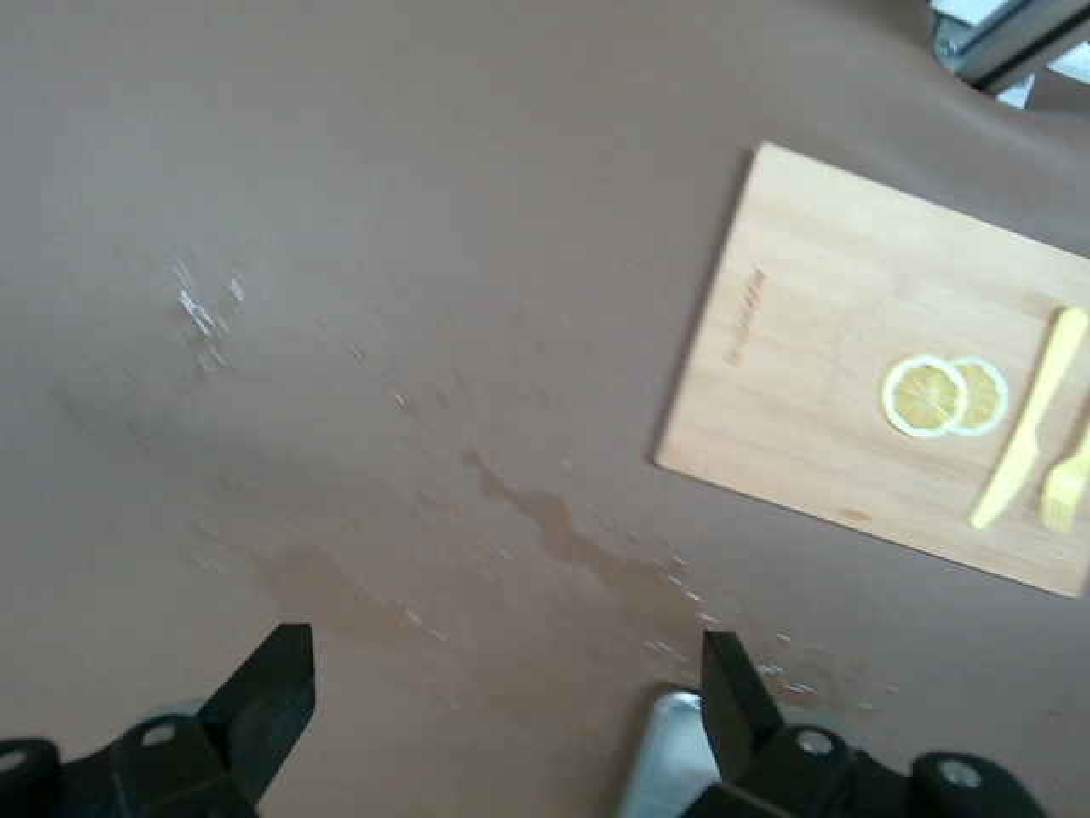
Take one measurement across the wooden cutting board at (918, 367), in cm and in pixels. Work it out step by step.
True span ~ 24.1 cm
Endpoints: (866, 531), (968, 216)
Span in pixels = sqrt((968 - 866)**2 + (531 - 216)**2) = 331 px
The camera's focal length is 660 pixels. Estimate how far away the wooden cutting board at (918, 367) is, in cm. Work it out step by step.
Distance = focal length * true span / span in pixels = 660 * 24.1 / 331 = 48.1 cm
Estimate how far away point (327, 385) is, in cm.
46.6
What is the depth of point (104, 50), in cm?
45.1
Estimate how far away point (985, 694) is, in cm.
49.9
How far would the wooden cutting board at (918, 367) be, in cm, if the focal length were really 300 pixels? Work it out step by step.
Distance = focal length * true span / span in pixels = 300 * 24.1 / 331 = 21.8 cm
